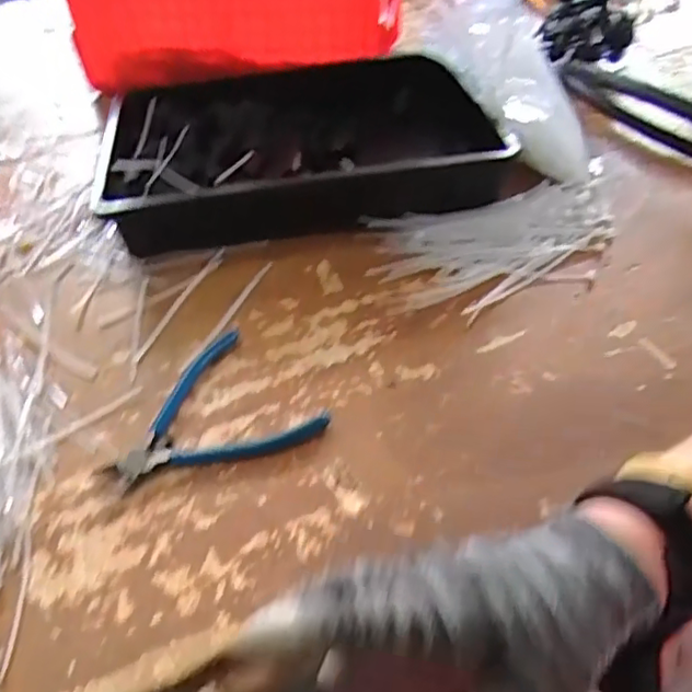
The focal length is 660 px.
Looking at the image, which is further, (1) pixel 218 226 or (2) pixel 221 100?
(2) pixel 221 100

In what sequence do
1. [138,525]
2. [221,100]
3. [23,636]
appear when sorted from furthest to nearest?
[221,100]
[138,525]
[23,636]

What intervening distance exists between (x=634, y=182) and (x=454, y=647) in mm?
521

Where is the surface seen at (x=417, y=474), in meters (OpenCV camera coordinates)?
(0.046, 0.082, 0.417)

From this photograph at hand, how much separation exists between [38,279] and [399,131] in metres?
0.406

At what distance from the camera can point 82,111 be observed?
0.823 metres

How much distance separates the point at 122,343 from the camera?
1.709ft

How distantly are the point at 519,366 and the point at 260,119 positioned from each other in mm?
382

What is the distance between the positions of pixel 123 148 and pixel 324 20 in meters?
0.308

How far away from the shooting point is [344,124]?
760 millimetres

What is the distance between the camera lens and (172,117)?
0.679m

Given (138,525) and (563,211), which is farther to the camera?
(563,211)

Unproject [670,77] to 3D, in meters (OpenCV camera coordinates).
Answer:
(0.388, -0.321, 0.784)

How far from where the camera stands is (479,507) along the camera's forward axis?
40.0cm

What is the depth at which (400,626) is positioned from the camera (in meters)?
0.243

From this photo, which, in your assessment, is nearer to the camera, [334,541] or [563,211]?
[334,541]

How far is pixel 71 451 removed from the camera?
17.70 inches

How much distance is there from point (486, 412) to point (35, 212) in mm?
491

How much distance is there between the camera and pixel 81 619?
0.366 m

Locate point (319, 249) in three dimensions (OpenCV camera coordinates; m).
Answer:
(-0.024, -0.086, 0.590)

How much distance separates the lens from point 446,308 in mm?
523

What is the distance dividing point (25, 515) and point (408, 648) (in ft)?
0.924

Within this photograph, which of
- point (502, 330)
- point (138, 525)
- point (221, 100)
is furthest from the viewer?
point (221, 100)
